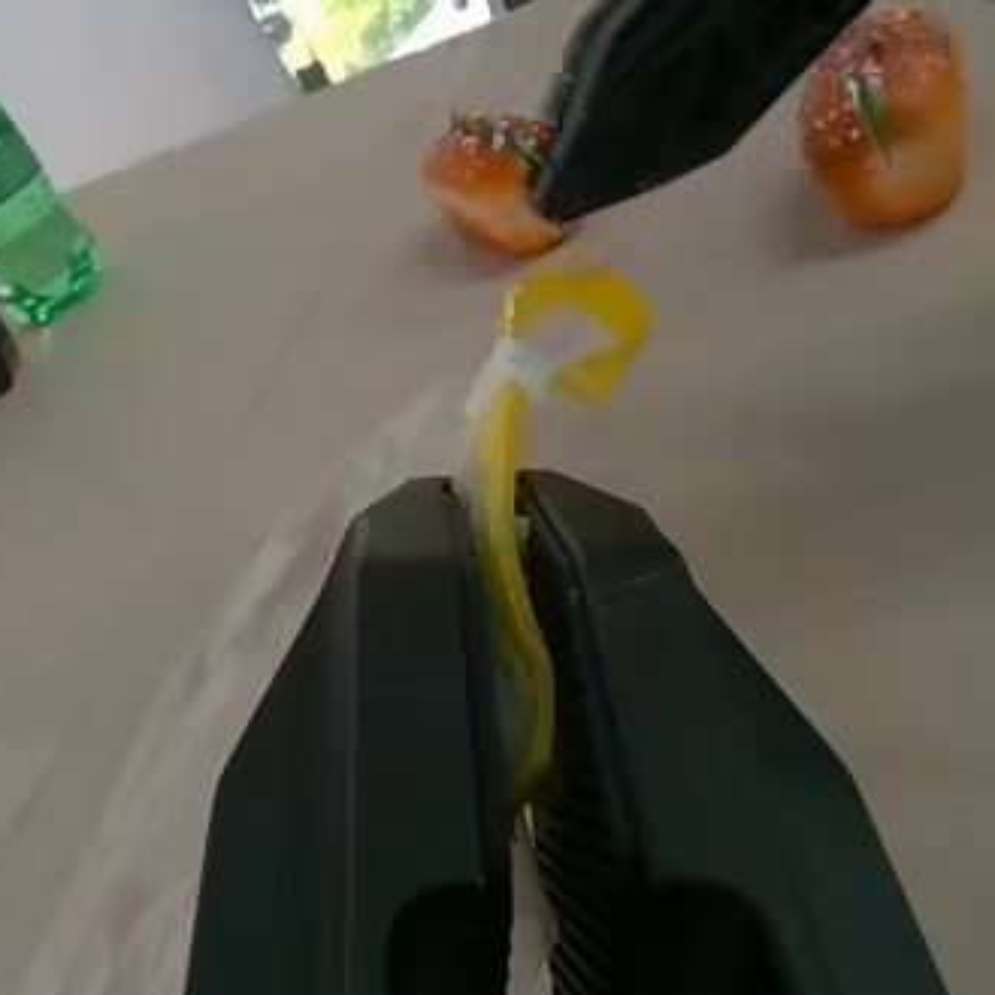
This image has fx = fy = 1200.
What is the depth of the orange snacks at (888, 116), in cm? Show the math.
Real size ≈ 4.0 cm
Opposite edges: (793, 120), (962, 113)
Apparent size = √((962 - 793)² + (120 - 113)²) = 169 px
Depth = focal length × real size / apparent size = 1200 × 4.0 / 169 = 28.4 cm
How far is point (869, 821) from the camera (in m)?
0.06
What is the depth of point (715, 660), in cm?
7.0
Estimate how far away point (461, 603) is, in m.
0.07
